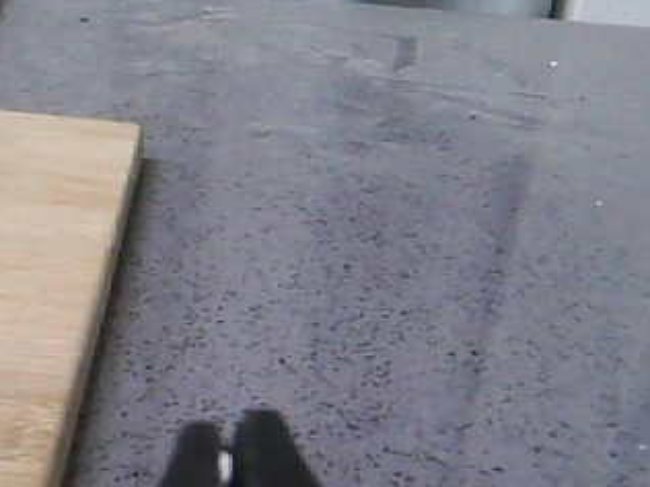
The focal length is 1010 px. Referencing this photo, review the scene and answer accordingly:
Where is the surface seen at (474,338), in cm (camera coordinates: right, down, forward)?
(4.7, 3.0, 32.7)

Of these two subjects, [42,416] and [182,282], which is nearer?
[42,416]

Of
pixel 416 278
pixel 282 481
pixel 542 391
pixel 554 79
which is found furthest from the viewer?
pixel 554 79

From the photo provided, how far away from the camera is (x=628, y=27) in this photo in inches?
29.99

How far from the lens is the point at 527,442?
0.282m

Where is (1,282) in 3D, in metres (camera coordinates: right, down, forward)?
(-0.093, 0.011, 0.284)

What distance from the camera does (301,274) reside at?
0.349 meters

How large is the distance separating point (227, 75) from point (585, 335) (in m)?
0.275

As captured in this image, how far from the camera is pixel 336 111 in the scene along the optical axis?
510mm

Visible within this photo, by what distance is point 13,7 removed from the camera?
61.7 centimetres

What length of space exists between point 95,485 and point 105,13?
449mm

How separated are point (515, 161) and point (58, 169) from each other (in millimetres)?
218

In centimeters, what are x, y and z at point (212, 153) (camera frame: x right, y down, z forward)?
(-4.9, -4.0, 44.0)

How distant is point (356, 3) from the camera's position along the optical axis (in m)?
0.755

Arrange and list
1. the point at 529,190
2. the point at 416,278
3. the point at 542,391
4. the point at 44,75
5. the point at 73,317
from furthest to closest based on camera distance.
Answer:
the point at 44,75, the point at 529,190, the point at 416,278, the point at 542,391, the point at 73,317

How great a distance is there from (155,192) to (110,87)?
13.2 centimetres

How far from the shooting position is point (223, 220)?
37.8 centimetres

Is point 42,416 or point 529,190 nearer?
point 42,416

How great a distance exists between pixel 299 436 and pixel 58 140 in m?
0.176

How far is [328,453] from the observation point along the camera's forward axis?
10.37 inches

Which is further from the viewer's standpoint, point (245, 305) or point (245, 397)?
point (245, 305)

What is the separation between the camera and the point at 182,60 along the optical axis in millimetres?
558
